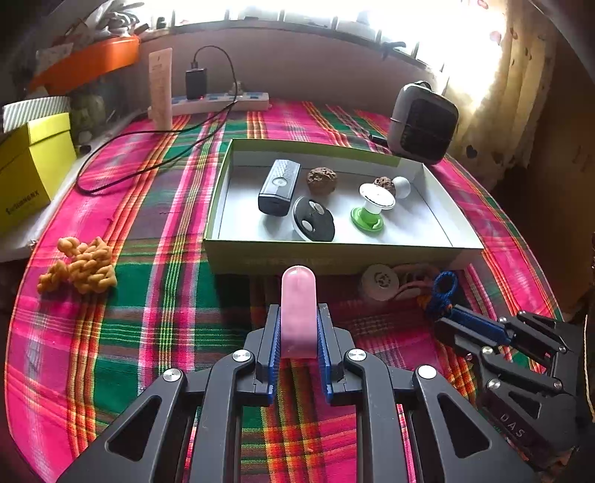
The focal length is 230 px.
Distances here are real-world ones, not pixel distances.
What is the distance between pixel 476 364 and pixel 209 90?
0.677m

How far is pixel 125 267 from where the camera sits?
14.3cm

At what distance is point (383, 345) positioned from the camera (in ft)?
0.453

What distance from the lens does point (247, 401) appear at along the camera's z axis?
0.065m

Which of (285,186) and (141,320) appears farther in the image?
(285,186)

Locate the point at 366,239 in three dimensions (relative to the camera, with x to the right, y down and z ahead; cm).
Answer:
(6.0, -1.1, 19.5)

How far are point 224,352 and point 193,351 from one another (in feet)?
0.064

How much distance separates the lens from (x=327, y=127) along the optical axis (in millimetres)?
367

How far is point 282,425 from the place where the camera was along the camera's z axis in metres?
0.100

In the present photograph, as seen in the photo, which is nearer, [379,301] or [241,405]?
[241,405]

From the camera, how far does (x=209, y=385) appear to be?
0.061m

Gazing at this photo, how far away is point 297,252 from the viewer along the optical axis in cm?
14.0

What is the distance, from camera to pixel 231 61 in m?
0.401

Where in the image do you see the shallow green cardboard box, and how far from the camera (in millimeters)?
[335,256], 148 millimeters

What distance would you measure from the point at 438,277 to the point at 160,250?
0.703 feet

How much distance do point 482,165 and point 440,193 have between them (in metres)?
0.703

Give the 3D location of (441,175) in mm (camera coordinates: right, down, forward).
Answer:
(260, -138, 337)

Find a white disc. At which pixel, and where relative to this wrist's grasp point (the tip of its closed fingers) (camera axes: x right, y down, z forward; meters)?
[380, 281], offset (0.057, -0.015, 0.019)

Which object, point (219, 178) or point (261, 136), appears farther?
point (261, 136)
